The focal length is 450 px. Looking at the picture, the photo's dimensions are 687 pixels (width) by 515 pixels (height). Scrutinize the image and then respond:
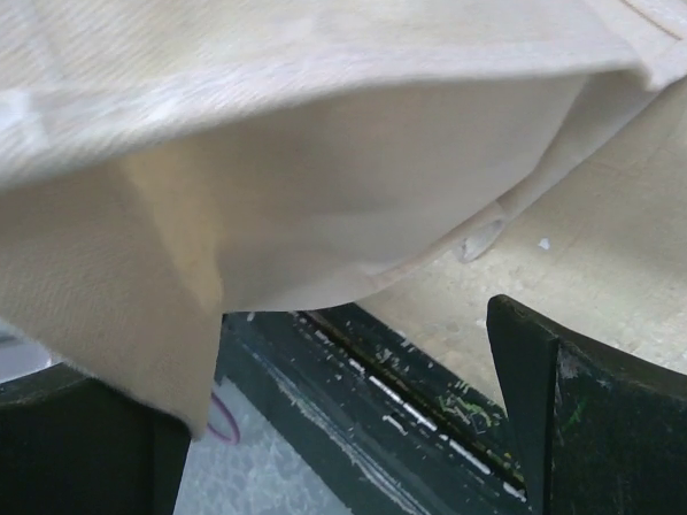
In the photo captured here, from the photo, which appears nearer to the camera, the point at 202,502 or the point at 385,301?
the point at 385,301

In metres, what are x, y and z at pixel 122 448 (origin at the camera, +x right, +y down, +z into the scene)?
(-0.043, 0.038, 0.089)

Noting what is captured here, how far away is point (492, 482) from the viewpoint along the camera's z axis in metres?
0.265

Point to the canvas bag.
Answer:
(268, 127)

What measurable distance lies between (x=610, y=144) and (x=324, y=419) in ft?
0.887

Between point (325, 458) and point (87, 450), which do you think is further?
point (325, 458)

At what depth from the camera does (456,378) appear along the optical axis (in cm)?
28.0

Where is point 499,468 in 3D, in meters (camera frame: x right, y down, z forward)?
(0.093, 0.126, 0.265)

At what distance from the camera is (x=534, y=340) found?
0.354ft

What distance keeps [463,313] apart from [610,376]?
0.621ft

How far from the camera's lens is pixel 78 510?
7.8 centimetres

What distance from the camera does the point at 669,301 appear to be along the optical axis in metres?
0.197

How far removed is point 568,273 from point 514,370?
0.124 meters

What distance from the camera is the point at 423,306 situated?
0.285 metres

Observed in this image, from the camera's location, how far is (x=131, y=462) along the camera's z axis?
0.092 metres

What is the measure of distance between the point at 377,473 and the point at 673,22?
12.18 inches

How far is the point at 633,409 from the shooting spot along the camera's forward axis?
69 mm

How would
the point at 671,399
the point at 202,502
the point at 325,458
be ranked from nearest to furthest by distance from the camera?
the point at 671,399
the point at 325,458
the point at 202,502
